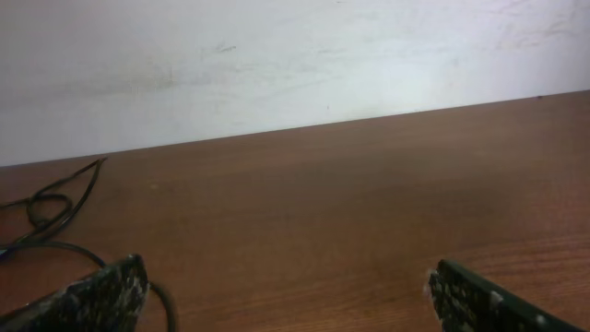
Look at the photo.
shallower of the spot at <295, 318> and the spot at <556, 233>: the spot at <295, 318>
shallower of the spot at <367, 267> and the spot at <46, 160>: the spot at <367, 267>
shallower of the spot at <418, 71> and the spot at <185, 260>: the spot at <185, 260>
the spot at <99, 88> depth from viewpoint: 55.6 centimeters
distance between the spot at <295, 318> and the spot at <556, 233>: 29.4 centimeters
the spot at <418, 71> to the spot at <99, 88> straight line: 62.3 centimeters
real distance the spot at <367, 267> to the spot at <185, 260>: 20.0 centimeters
